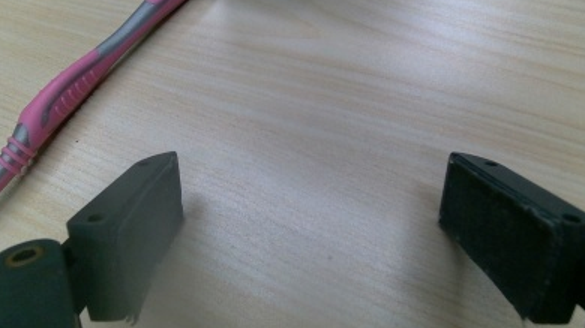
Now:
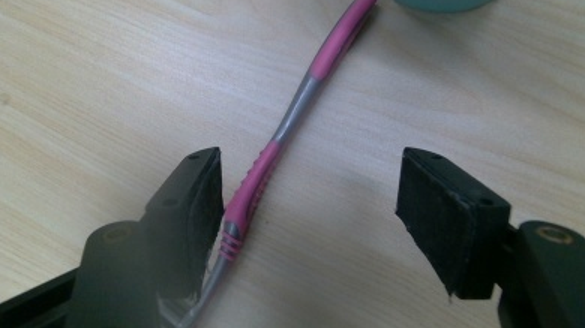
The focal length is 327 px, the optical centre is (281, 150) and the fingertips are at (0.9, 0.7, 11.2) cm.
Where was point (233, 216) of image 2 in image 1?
[26, 119]
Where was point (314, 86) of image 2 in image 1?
[151, 10]
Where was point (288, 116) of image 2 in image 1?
[120, 31]
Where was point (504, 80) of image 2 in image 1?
[338, 14]
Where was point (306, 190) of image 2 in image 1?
[132, 108]
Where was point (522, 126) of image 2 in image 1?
[357, 46]
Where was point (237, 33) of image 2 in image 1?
out of view
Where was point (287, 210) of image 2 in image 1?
[105, 127]
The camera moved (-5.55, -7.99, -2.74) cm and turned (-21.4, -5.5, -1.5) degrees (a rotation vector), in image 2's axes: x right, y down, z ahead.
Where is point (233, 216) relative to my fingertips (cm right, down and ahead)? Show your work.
In image 1: (26, 119)
Lens distortion: small
With the camera's turn undone = (26, 119) rotated by (21.4, 5.5, 1.5) degrees = (51, -15)
Shift in y = -15 − 216 = -231 px
Pixels from centre = -15 − 150 = -165 px
Depth = (focal length × move down − pixels from centre × move ahead) ÷ shift = (327 × (-7.99) − (-165) × (-2.74)) ÷ (-231) = (-2612.73 − 452.1) ÷ (-231) = -3064.83 ÷ (-231) = 13.3 cm
Right of the camera = (x − centre x) × depth ÷ focal length = (233 − 281) × 13.3 ÷ 327 = -2.0 cm
Down from the camera = (y − centre y) × depth ÷ focal length = (216 − 150) × 13.3 ÷ 327 = 2.7 cm
From the fingertips = (right, down, depth) − fingertips = (-2.0, 2.7, 13.3) − (0.9, 0.7, 11.2) = (-2.9, 2.0, 2.1) cm
If I closed now, would that point be between the fingertips? no
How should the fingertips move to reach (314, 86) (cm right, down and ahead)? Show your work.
In image 1: (151, 10)
Lens distortion: small
With the camera's turn undone = (151, 10) rotated by (21.4, 5.5, 1.5) degrees = (162, -166)
Shift in y = -166 − 86 = -252 px
Pixels from centre = -166 − 150 = -316 px
Depth = (focal length × move down − pixels from centre × move ahead) ÷ shift = (327 × (-7.99) − (-316) × (-2.74)) ÷ (-252) = (-2612.73 − 865.84) ÷ (-252) = -3478.57 ÷ (-252) = 13.8 cm
Right of the camera = (x − centre x) × depth ÷ focal length = (314 − 281) × 13.8 ÷ 327 = 1.4 cm
Down from the camera = (y − centre y) × depth ÷ focal length = (86 − 150) × 13.8 ÷ 327 = -2.7 cm
From the fingertips = (right, down, depth) − fingertips = (1.4, -2.7, 13.8) − (0.9, 0.7, 11.2) = (0.5, -3.4, 2.6) cm
If I closed now, would that point be between the fingertips? no
